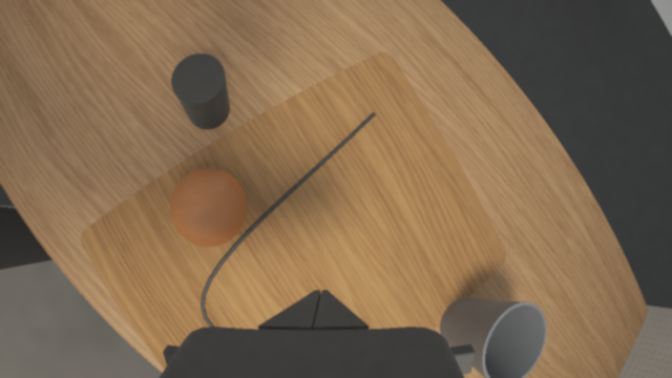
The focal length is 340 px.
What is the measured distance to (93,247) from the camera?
27.3cm

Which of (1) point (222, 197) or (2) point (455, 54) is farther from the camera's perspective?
(2) point (455, 54)

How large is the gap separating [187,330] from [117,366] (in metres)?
0.584

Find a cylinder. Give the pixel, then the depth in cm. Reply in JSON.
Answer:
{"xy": [202, 90], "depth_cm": 24.0}

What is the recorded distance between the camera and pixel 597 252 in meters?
0.433

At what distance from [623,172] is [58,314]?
2.763 m

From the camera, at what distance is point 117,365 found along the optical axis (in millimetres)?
627

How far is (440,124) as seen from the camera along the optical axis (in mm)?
374

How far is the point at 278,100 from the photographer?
1.089 ft

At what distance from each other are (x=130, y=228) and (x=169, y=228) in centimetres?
4.1

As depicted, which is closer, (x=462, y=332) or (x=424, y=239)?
(x=462, y=332)

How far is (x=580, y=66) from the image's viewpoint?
163.8 centimetres

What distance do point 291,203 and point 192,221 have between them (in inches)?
4.18

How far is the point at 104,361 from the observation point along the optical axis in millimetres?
598

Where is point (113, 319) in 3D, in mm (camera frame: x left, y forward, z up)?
(219, 271, -129)

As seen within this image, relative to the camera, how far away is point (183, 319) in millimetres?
289

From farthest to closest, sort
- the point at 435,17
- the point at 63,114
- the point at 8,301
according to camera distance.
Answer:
1. the point at 8,301
2. the point at 435,17
3. the point at 63,114

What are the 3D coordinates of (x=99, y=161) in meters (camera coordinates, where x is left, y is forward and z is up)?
(0.235, 0.282, 0.028)

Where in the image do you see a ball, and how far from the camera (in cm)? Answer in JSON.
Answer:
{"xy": [208, 207], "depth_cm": 24.3}

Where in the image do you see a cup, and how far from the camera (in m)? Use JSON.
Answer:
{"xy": [506, 340], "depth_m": 0.316}
